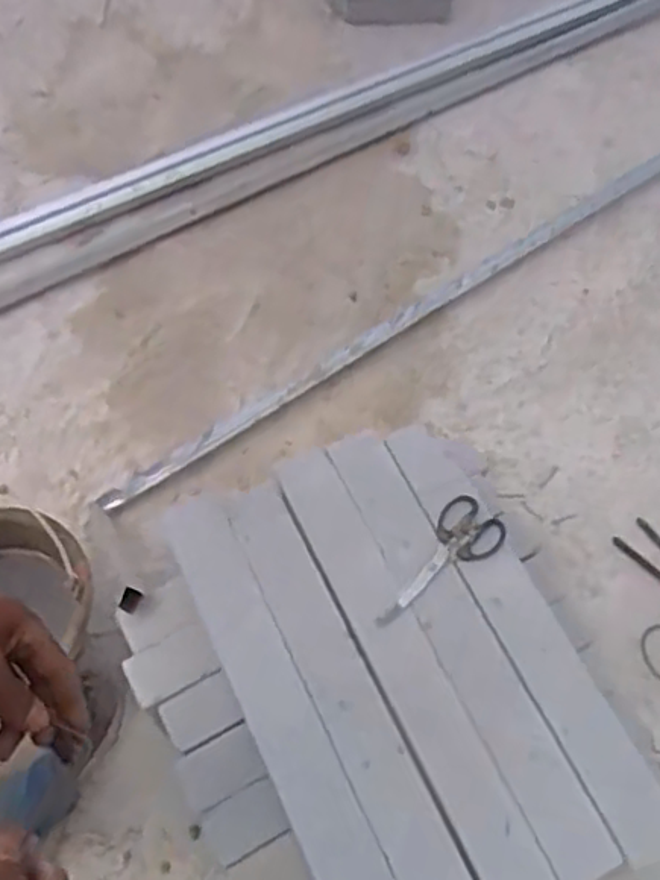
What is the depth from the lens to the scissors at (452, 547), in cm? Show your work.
Edge pixels: (463, 494), (384, 625)
Real size across the view ~ 19.0 cm
Size in the image = sqrt((463 - 384)**2 + (625 - 494)**2) = 153 px
Focal length ~ 870 px
Depth = focal length * real size / size in the image = 870 * 19.0 / 153 = 108.0 cm
